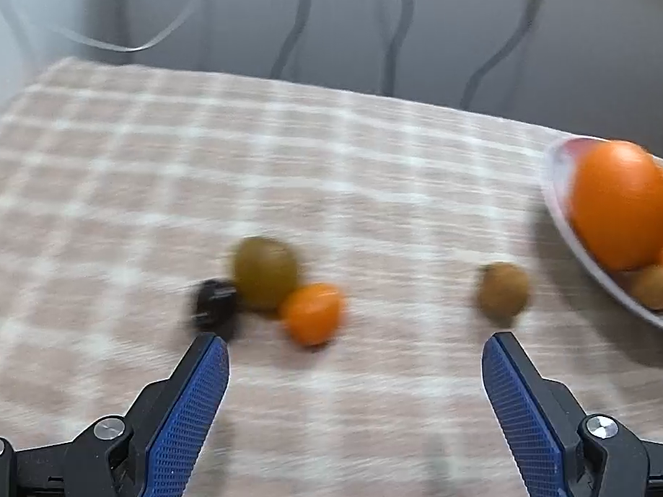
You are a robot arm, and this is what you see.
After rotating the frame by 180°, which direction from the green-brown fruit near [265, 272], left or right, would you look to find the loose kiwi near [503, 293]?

left

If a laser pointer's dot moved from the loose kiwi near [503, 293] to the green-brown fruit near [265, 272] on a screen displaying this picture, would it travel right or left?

left

